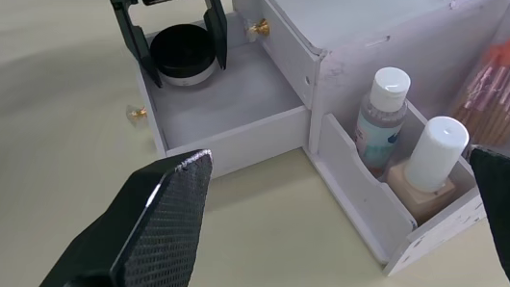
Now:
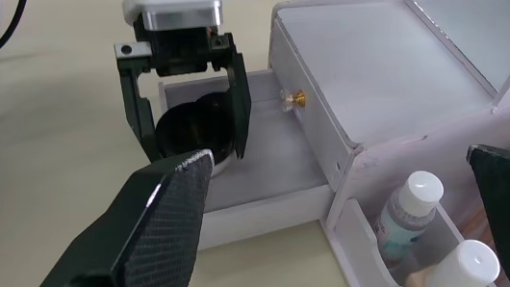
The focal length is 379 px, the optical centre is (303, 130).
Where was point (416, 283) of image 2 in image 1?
[396, 175]
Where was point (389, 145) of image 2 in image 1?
[352, 48]
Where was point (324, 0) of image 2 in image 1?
out of view
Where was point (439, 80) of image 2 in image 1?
out of view
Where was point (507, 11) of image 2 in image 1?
out of view
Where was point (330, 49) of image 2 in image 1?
out of view
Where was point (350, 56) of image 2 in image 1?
out of view
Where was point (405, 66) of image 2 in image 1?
out of view
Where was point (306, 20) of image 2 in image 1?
out of view
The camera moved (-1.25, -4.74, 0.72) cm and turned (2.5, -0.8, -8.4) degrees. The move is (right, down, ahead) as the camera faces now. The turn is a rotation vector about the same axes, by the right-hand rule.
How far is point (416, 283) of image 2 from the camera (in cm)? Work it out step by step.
In image 1: (396, 175)
Lens distortion: small
Corrected for the turn = (396, 175) rotated by (-2.5, 0.8, 8.4) degrees = (393, 206)
Disparity in y = 206 - 283 = -77 px
Pixels from centre = 206 - 130 = 76 px
Depth = (focal length * move down - pixels from centre * move ahead) / disparity = (379 * (-4.74) - 76 * 0.72) / (-77) = (-1796.46 - 54.72) / (-77) = -1851.18 / (-77) = 24.0 cm
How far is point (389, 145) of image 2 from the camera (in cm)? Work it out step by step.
In image 1: (352, 48)
Lens distortion: small
Corrected for the turn = (352, 48) rotated by (-2.5, 0.8, 8.4) degrees = (367, 73)
Disparity in y = 73 - 145 = -72 px
Pixels from centre = 73 - 130 = -57 px
Depth = (focal length * move down - pixels from centre * move ahead) / disparity = (379 * (-4.74) - (-57) * 0.72) / (-72) = (-1796.46 - (-41.04)) / (-72) = -1755.42 / (-72) = 24.4 cm
